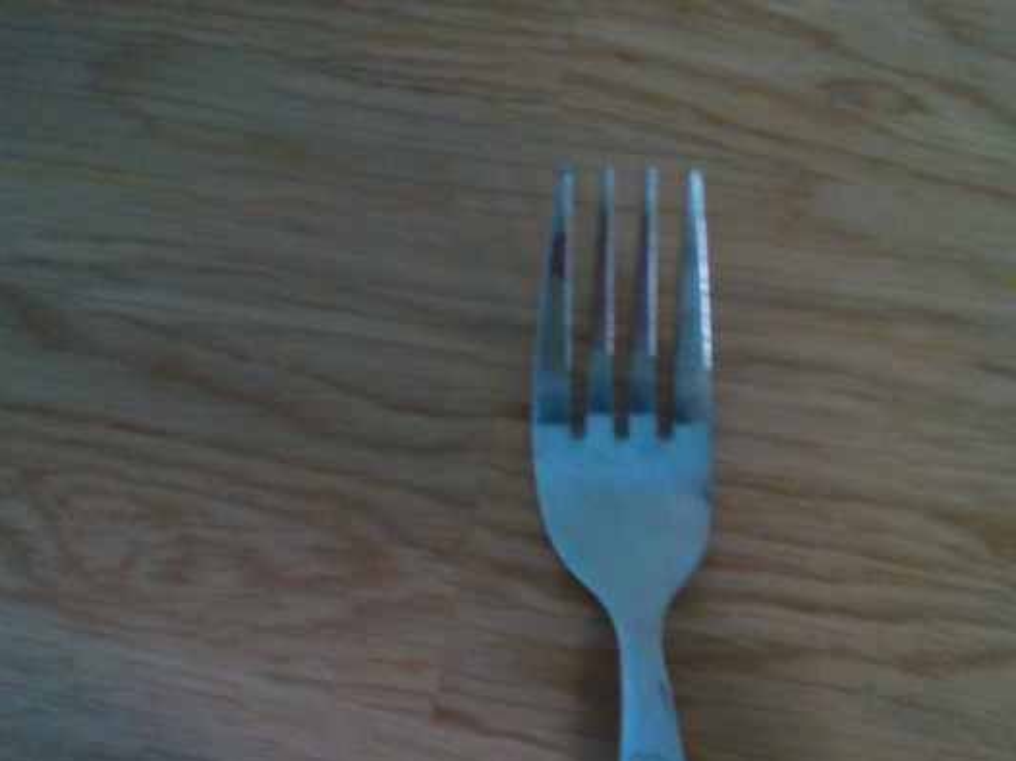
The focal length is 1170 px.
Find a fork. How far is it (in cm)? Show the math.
Position in the image: (624, 505)
Edge pixels: (553, 545), (705, 545)
Size in pixels = 705 - 553 = 152 px
Real size ~ 2.2 cm
Depth = focal length * real size / size in pixels = 1170 * 2.2 / 152 = 16.9 cm
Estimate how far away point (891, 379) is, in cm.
18.8
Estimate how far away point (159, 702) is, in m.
0.17
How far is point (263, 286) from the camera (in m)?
0.19
